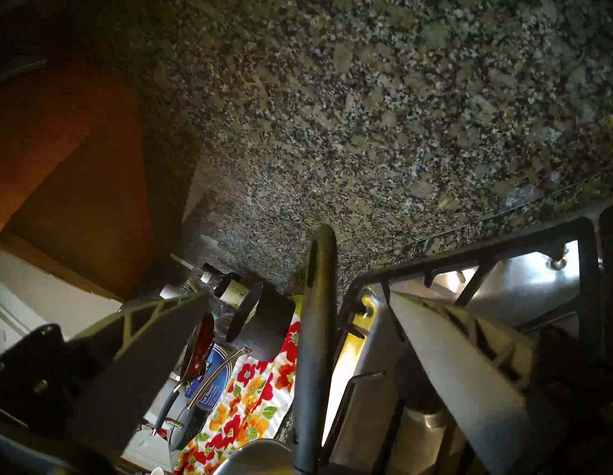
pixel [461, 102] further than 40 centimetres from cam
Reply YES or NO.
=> NO.
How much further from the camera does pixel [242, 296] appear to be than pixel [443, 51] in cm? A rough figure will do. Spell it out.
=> Fifty-nine centimetres.
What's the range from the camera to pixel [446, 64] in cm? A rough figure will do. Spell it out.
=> Nineteen centimetres.
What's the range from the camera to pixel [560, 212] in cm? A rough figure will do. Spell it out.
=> Twenty-two centimetres.
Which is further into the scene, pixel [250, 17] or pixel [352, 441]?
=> Pixel [352, 441].
